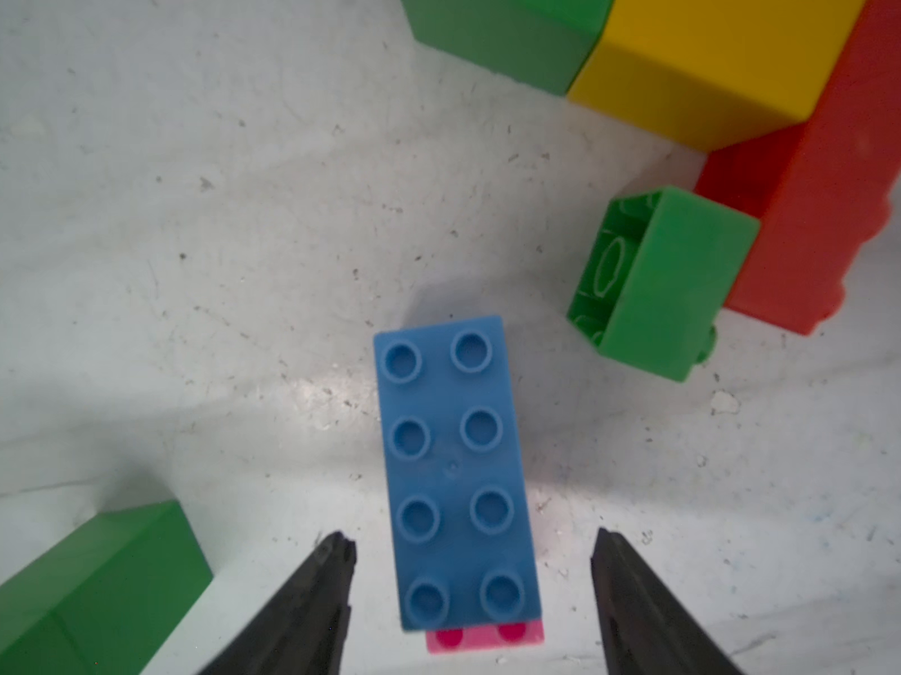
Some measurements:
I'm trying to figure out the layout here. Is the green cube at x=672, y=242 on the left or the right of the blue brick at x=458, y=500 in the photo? right
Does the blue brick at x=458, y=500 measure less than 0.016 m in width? no
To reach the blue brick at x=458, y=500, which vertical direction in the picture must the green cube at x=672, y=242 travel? down
